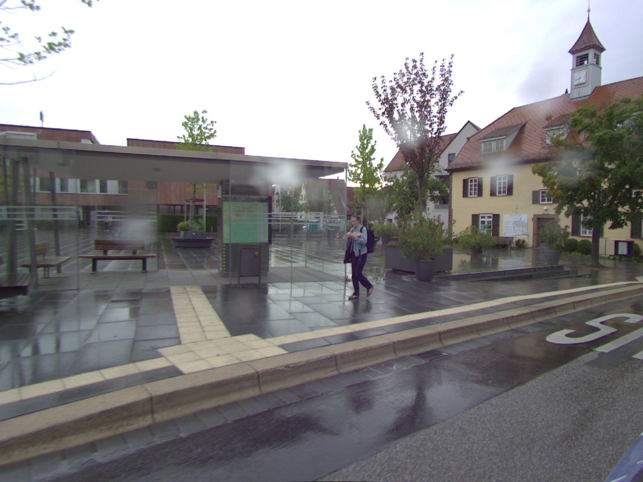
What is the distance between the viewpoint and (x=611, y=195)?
68.8 feet

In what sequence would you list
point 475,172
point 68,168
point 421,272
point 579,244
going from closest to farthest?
point 68,168
point 421,272
point 579,244
point 475,172

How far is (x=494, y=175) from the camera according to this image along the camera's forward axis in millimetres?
32702

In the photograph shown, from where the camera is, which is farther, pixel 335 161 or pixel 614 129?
pixel 614 129

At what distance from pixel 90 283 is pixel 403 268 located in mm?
8273

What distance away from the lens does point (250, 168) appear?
31.8 feet

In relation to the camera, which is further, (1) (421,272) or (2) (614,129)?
(2) (614,129)

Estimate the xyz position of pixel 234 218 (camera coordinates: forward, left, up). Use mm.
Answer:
(10369, 2234, 555)

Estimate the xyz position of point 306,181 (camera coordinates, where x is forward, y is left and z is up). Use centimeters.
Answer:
(1312, 50, 188)

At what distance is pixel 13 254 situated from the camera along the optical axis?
32.2ft

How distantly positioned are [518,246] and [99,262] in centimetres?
2763

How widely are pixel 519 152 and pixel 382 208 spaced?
12.0 metres

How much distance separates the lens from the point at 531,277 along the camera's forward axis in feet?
43.8

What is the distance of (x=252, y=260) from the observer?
9008 mm

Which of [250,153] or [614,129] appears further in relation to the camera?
[614,129]

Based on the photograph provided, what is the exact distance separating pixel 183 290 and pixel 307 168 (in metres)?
4.14

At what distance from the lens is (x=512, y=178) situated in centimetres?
3066

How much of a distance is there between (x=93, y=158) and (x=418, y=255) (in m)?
8.06

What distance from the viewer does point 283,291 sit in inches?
328

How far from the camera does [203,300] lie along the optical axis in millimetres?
7197

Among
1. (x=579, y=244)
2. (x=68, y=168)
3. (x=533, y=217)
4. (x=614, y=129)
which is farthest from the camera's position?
(x=533, y=217)

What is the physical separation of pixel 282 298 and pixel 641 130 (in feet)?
59.7

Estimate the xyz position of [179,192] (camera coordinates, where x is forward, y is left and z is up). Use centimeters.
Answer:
(4480, 1572, 520)
